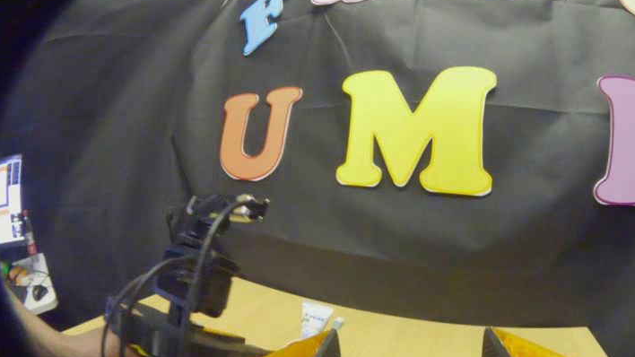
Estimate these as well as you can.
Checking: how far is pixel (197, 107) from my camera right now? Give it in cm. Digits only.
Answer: 103.6
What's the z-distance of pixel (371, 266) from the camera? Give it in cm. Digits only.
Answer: 59.1
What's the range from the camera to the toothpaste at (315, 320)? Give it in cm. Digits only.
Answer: 57.4
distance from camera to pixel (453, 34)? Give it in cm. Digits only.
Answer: 54.9
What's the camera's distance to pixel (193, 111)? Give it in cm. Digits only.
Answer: 104.7
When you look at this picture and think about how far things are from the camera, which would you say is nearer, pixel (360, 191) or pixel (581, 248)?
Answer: pixel (581, 248)
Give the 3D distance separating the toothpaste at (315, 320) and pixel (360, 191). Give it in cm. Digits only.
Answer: 34.6
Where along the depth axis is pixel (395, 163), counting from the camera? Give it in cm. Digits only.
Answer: 59.5
